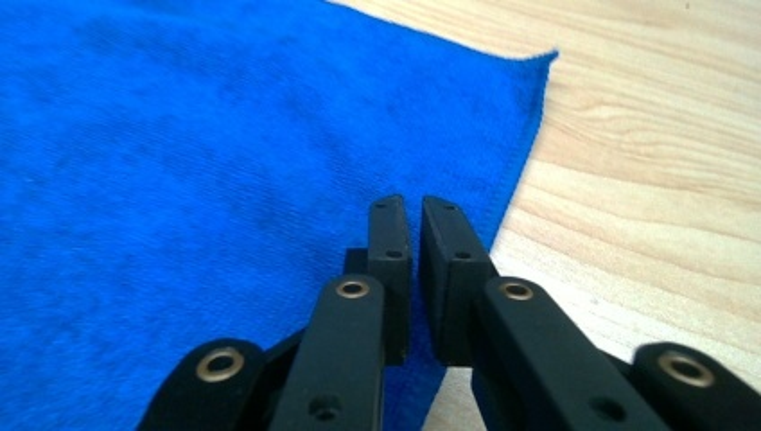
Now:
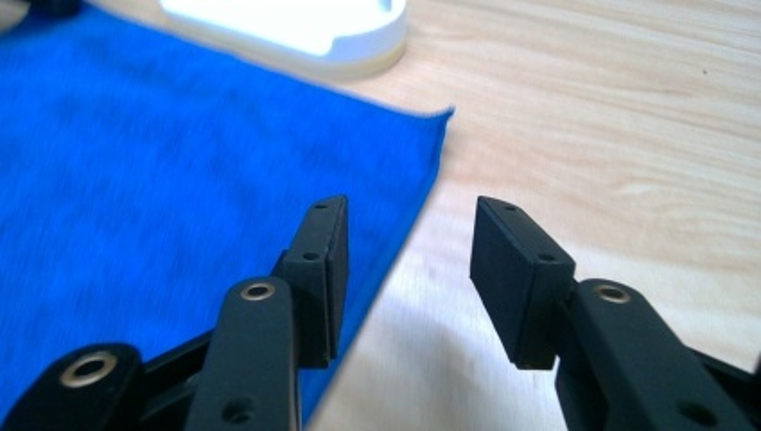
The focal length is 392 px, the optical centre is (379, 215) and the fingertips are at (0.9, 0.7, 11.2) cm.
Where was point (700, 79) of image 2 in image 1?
[682, 13]
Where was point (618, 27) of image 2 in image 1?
out of view
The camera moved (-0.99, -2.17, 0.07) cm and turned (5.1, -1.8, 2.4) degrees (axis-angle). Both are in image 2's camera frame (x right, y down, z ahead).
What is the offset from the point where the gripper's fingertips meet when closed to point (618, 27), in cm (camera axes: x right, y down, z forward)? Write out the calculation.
Same point in image 1: out of view, so can't triangulate
Estimated depth ≈ 22.9 cm
Right of the camera ≈ 14.1 cm
Down from the camera ≈ -11.1 cm
Offset = (right, down, depth) - fingertips = (14.1, -11.1, 22.9) - (0.9, 0.7, 11.2) = (13.2, -11.8, 11.7) cm
Between the fingers? no
